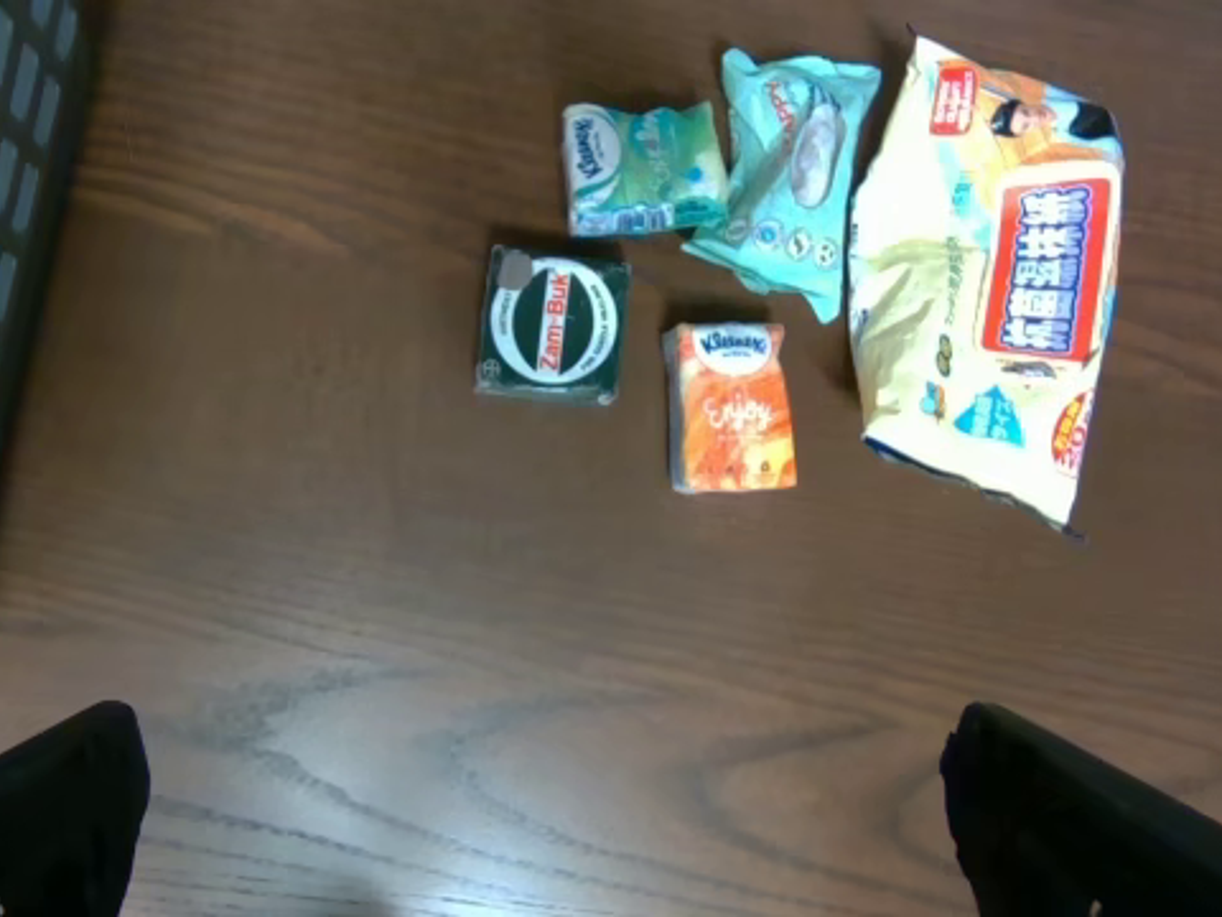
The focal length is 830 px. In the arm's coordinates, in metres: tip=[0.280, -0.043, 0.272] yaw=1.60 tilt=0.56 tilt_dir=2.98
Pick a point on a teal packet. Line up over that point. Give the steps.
Teal packet: pixel (800, 100)
Spot straight below the gripper: (464, 591)
Error right in the image ≈ 0.145 m
Error up in the image ≈ 0.220 m
Image right, in the arm's axes = (cos(yaw), sin(yaw)) = (cos(1.60), sin(1.60)) = (-0.029, 1.000)
Image up, in the arm's axes = (-sin(yaw), cos(yaw)) = (-1.000, -0.029)
Move = error right × image right + error up × image up = 0.145 × (-0.029, 1.000) + 0.220 × (-1.000, -0.029) = (-0.224, 0.139) m
Goal = tip + move = (0.280, -0.043) + (-0.224, 0.139) = (0.056, 0.096) m
Distance to move = √((-0.224)² + 0.139²) = 0.264 m
Lined up to begin with (within 0.02 m)? 0.264 ≥ 0.02, so no
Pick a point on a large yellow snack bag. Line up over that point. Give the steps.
Large yellow snack bag: pixel (986, 202)
Spot straight below the gripper: (464, 591)
Error right in the image ≈ 0.237 m
Error up in the image ≈ 0.180 m
Image right, in the arm's axes = (cos(yaw), sin(yaw)) = (cos(1.60), sin(1.60)) = (-0.029, 1.000)
Image up, in the arm's axes = (-sin(yaw), cos(yaw)) = (-1.000, -0.029)
Move = error right × image right + error up × image up = 0.237 × (-0.029, 1.000) + 0.180 × (-1.000, -0.029) = (-0.187, 0.232) m
Goal = tip + move = (0.280, -0.043) + (-0.187, 0.232) = (0.093, 0.189) m
Distance to move = √((-0.187)² + 0.232²) = 0.298 m
Lined up to begin with (within 0.02 m)? 0.298 ≥ 0.02, so no
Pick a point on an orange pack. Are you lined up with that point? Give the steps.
Orange pack: pixel (726, 383)
Spot straight below the gripper: (464, 591)
Error right in the image ≈ 0.111 m
Error up in the image ≈ 0.091 m
Image right, in the arm's axes = (cos(yaw), sin(yaw)) = (cos(1.60), sin(1.60)) = (-0.029, 1.000)
Image up, in the arm's axes = (-sin(yaw), cos(yaw)) = (-1.000, -0.029)
Move = error right × image right + error up × image up = 0.111 × (-0.029, 1.000) + 0.091 × (-1.000, -0.029) = (-0.094, 0.108) m
Goal = tip + move = (0.280, -0.043) + (-0.094, 0.108) = (0.186, 0.065) m
Distance to move = √((-0.094)² + 0.108²) = 0.143 m
Lined up (within 0.02 m)? 0.143 ≥ 0.02, so no
